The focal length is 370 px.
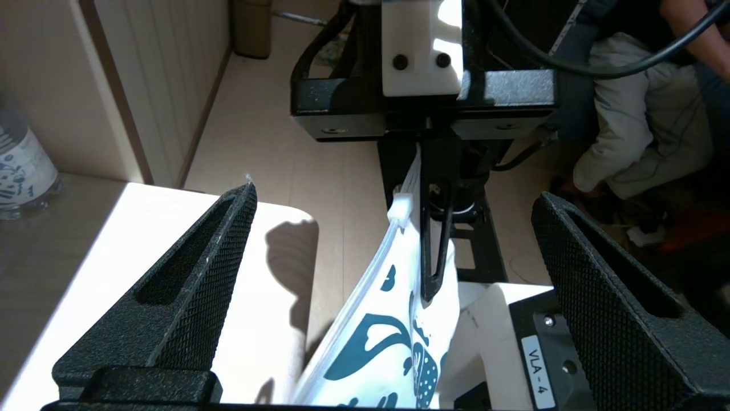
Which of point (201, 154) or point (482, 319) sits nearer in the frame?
point (482, 319)

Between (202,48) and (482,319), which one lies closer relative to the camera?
(482,319)

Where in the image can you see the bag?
[388, 331]

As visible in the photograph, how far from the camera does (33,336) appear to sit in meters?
0.296

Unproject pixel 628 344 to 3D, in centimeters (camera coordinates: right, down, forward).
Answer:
(5.7, 2.8, 8.0)

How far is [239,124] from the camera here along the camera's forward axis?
4.967ft

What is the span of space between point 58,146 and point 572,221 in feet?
1.453

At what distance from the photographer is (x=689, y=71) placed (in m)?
1.236

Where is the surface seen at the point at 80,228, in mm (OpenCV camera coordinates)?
(-275, 14, 358)

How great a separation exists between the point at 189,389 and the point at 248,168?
4.596 feet

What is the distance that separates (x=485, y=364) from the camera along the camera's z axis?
0.275 m

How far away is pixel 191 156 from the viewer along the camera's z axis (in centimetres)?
138.3

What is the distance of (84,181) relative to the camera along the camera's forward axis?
1.274 feet

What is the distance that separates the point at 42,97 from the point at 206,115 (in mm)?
1288

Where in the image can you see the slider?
(400, 209)

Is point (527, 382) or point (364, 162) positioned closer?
point (527, 382)

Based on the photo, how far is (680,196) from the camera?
4.957 feet

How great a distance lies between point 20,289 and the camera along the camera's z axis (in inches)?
12.39

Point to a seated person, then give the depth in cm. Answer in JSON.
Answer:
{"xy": [645, 131], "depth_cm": 126.2}

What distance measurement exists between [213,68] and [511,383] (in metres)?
1.649
